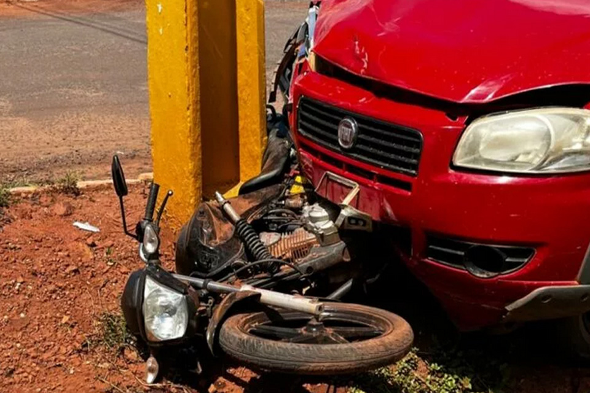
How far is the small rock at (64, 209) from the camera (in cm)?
510.2
